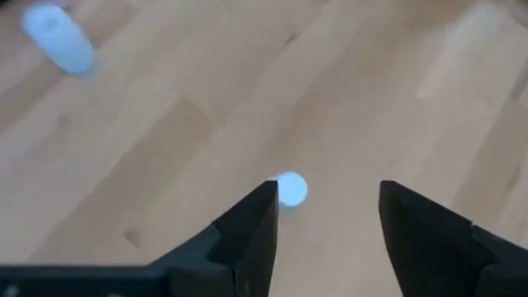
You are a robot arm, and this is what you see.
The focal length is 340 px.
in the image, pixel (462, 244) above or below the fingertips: below
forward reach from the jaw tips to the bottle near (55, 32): 18.9 cm
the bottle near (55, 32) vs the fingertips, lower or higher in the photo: higher
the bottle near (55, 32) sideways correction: left: 20.0 cm
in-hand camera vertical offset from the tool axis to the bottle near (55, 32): up: 4.6 cm
